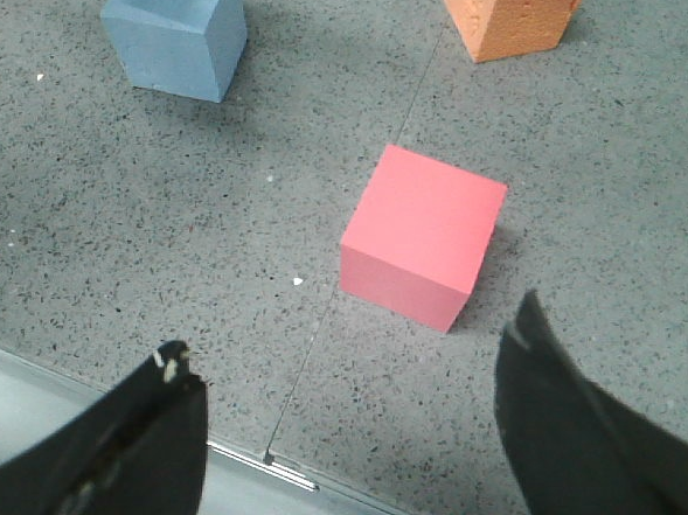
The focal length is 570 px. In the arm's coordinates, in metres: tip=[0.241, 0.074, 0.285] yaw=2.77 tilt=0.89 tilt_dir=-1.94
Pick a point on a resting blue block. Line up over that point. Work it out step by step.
Resting blue block: at (180, 30)
Going straight down, the gripper lands at: (352, 482)
Gap right in the picture ≈ -0.089 m
Gap up in the picture ≈ 0.224 m
Picture right, in the arm's axes = (cos(yaw), sin(yaw)) = (cos(2.77), sin(2.77)) = (-0.932, 0.363)
Picture up, in the arm's axes = (-sin(yaw), cos(yaw)) = (-0.363, -0.932)
Move = gap right × picture right + gap up × picture up = -0.089 × (-0.932, 0.363) + 0.224 × (-0.363, -0.932) = (0.002, -0.241) m
Target = tip + move = (0.241, 0.074) + (0.002, -0.241) = (0.243, -0.167) m
Length of the move = √(0.002² + (-0.241)²) = 0.241 m
Lined up already (within 0.02 m)? 0.241 ≥ 0.02, so no
